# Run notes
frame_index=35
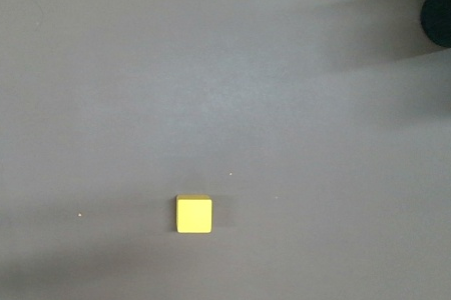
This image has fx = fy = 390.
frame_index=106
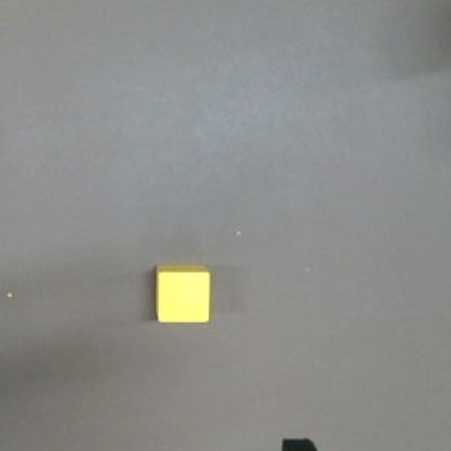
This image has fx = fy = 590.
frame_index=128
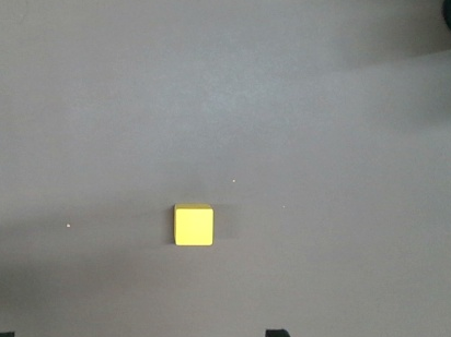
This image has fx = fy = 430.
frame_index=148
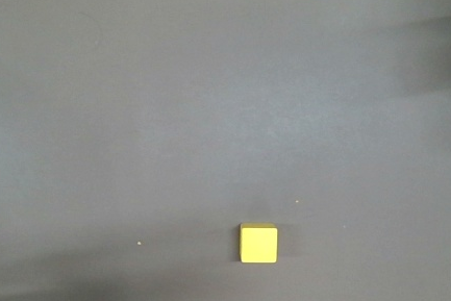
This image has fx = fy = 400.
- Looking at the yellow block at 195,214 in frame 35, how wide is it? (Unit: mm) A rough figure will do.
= 55
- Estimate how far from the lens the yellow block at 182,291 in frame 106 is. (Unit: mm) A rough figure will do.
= 572
